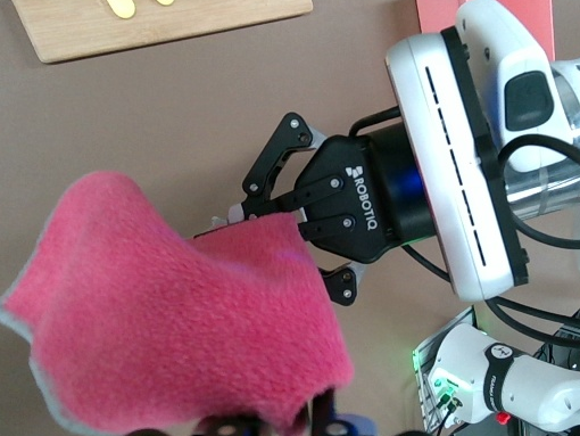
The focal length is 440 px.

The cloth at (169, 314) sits 13.5 centimeters from the camera.
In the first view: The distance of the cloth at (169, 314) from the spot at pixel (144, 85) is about 43.8 centimeters.
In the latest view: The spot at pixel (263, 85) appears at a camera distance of 59.3 centimeters.
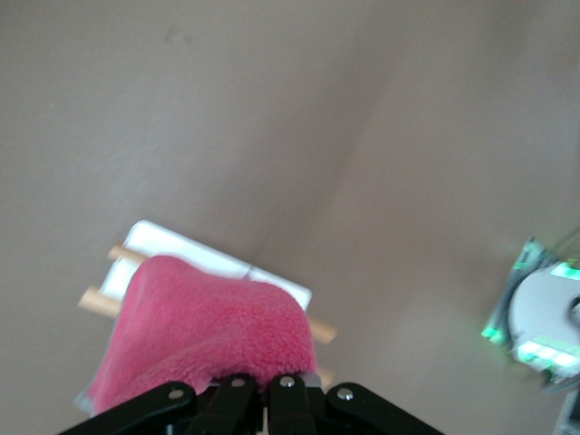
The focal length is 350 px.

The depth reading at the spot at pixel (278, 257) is 47.0 centimeters.
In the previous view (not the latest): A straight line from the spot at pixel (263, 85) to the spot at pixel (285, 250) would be 46.6 centimeters long.
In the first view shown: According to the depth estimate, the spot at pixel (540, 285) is 111.9 centimeters from the camera.
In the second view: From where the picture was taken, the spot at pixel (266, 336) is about 13.2 centimeters away.
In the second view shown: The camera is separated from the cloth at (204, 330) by 13.7 centimeters.
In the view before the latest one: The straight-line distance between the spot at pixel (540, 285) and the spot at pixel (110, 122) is 110.0 centimeters.
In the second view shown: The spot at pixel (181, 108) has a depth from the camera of 42.7 centimeters.
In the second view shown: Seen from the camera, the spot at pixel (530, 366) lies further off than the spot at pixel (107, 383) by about 49.4 centimeters.
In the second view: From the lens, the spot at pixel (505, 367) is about 61.1 centimeters away.
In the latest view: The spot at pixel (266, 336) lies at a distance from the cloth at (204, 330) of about 2.5 centimeters.
